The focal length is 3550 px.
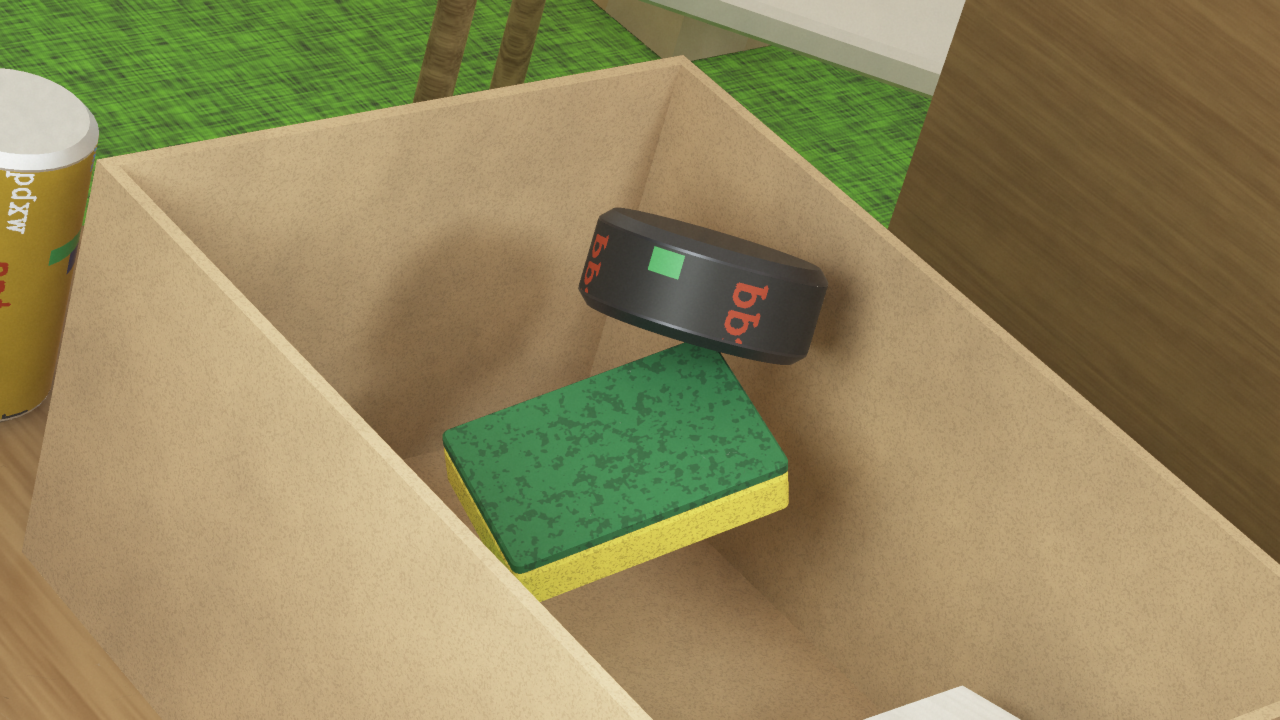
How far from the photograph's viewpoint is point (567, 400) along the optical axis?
125.4cm

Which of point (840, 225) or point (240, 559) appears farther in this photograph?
point (840, 225)

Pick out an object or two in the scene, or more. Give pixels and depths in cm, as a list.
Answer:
- can (702, 286): 122.3 cm

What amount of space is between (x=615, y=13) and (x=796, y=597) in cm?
213.3

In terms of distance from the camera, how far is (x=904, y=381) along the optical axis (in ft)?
4.21

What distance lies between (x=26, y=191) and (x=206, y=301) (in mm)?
151

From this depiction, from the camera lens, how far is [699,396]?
1253mm

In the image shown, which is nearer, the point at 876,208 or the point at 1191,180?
the point at 1191,180

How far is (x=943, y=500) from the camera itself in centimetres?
128.0

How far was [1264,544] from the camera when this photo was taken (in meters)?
1.72

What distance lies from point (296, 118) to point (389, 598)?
208.2cm

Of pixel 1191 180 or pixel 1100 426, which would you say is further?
pixel 1191 180

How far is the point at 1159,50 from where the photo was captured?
5.590 feet

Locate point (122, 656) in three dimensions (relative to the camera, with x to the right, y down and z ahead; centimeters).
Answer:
(-18.1, 10.4, 124.2)

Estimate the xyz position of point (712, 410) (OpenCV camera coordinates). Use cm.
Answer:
(2.5, 1.8, 124.8)

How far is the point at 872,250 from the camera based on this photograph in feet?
4.21

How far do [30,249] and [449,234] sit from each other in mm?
154

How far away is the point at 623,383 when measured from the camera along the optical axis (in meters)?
1.26
